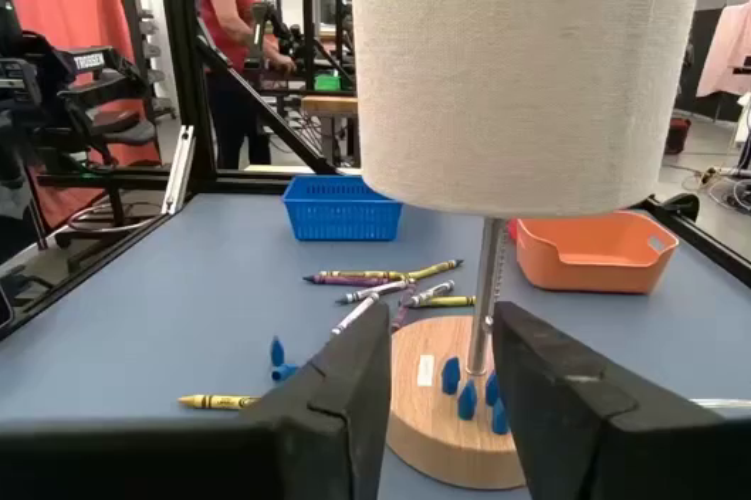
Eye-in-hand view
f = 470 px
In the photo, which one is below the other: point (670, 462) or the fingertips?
point (670, 462)

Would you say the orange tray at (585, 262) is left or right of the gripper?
right

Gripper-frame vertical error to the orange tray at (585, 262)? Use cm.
down by 11.5 centimeters

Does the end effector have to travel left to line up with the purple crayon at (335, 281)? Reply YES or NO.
YES

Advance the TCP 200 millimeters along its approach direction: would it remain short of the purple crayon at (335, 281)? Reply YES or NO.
YES

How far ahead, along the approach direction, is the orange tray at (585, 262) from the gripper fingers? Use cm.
around 33.9 centimeters

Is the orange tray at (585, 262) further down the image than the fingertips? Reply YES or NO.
NO

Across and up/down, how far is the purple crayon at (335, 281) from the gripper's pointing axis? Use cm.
left by 7.4 centimeters, down by 14.1 centimeters

